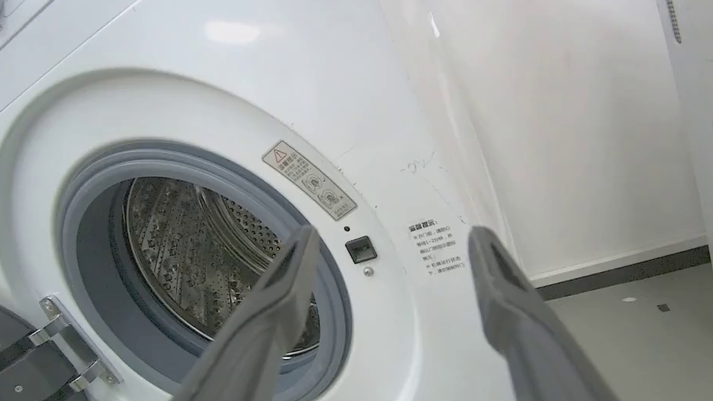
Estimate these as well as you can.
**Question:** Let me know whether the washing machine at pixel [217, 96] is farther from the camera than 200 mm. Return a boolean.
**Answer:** true

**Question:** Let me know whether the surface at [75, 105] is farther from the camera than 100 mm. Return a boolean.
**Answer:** true

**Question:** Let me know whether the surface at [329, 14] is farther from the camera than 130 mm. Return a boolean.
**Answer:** true

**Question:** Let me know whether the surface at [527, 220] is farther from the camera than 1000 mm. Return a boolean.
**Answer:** false

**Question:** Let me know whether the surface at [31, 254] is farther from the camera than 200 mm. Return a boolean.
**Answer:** true

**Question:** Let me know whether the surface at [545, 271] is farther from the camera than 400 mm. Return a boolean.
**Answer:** true

